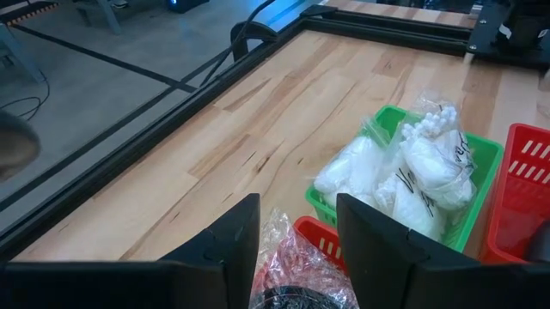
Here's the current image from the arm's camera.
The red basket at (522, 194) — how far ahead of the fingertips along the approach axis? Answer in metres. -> 0.147
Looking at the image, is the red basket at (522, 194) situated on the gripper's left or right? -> right
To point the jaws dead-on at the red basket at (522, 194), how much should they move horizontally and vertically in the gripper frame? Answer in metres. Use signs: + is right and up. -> [0.231, -0.072]
